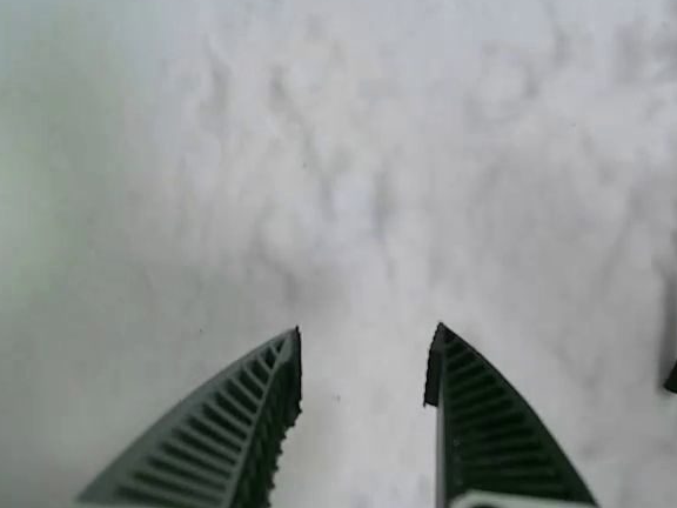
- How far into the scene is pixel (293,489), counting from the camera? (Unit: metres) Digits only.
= 0.156
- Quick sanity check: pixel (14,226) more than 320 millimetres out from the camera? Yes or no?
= No.
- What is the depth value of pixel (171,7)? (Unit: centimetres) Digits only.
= 16.0
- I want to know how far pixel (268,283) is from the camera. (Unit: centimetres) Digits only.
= 15.7
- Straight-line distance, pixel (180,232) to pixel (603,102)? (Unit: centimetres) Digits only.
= 12.8
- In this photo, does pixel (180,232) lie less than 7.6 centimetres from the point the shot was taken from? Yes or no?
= No.
